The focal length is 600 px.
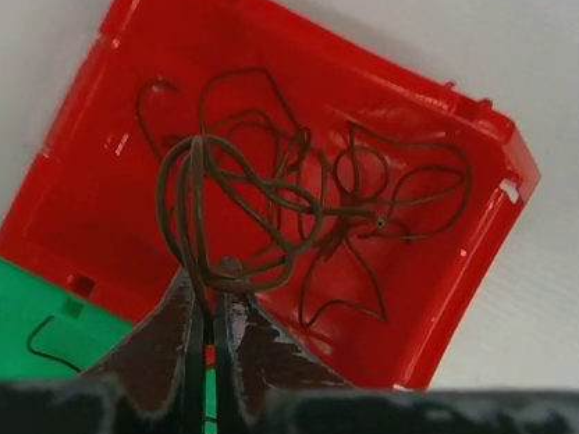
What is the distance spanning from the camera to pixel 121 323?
205 millimetres

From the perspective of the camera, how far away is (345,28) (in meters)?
0.279

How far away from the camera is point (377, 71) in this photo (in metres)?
0.205

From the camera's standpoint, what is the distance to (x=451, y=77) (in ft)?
0.939

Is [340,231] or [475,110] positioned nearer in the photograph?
[475,110]

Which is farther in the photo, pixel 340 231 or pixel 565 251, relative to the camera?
pixel 565 251

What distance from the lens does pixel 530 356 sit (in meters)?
0.305

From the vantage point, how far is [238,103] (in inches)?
10.60

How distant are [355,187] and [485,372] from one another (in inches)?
4.38

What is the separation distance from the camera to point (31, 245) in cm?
19.7

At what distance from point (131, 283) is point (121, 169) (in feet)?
0.243

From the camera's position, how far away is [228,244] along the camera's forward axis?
277 millimetres

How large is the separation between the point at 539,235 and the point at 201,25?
0.187 m

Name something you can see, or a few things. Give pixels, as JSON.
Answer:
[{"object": "red bin", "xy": [99, 181]}]

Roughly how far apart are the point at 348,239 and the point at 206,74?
99mm

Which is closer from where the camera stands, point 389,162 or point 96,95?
point 96,95

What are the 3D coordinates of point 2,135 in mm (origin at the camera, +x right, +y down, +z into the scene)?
(-135, -38, 268)

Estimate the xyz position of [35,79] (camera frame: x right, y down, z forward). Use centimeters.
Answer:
(-11.9, -6.4, 26.7)
